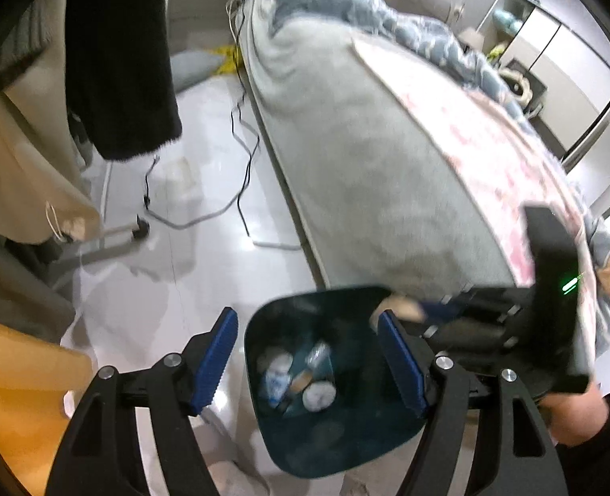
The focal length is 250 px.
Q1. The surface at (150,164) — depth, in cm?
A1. 61.9 centimetres

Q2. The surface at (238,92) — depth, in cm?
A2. 90.6 centimetres

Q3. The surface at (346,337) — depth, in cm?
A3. 46.7 centimetres

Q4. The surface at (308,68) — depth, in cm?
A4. 45.1 centimetres

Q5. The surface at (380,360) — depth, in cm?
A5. 38.3 centimetres

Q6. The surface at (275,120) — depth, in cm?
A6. 61.7 centimetres

